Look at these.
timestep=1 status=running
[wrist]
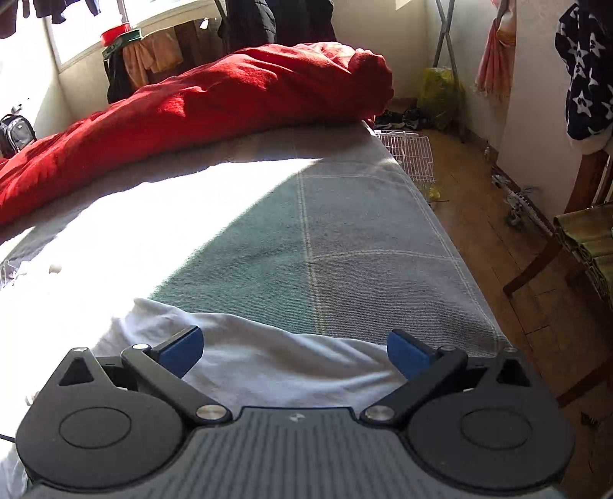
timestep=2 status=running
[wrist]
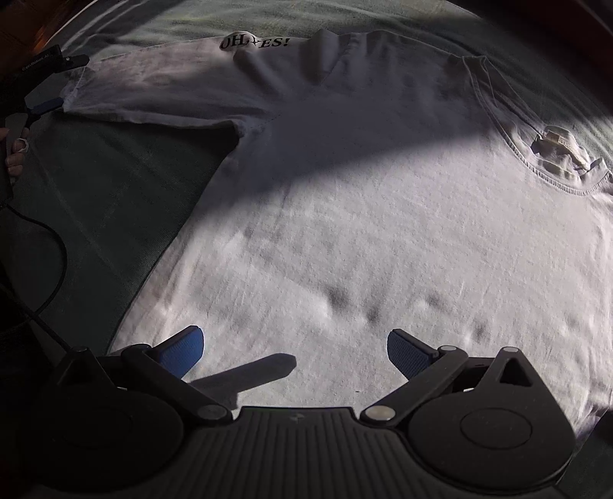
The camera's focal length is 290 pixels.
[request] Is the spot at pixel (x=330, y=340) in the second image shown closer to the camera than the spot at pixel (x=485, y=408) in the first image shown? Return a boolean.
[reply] False
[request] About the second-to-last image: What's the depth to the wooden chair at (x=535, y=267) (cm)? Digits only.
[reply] 62.6
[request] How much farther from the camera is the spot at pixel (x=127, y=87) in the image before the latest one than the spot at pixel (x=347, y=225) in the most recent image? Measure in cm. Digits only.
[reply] 103.8
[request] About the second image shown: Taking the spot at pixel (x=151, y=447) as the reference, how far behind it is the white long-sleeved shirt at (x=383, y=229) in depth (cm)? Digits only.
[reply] 15.3
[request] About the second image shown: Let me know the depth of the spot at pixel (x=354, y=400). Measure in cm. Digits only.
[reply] 18.6
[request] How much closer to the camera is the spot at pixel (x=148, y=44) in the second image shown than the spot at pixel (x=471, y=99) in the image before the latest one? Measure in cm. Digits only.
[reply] 103.5
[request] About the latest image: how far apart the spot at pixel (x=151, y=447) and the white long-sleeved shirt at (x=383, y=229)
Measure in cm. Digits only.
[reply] 18.6
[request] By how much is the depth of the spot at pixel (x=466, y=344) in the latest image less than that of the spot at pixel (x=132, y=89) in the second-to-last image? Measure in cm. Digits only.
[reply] 107.9
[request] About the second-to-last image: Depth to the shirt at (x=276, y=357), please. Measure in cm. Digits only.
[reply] 19.3
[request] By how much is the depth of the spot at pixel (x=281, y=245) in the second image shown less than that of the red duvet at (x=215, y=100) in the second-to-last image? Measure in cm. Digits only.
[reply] 23.2
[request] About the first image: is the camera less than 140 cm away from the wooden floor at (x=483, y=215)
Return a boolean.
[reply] True
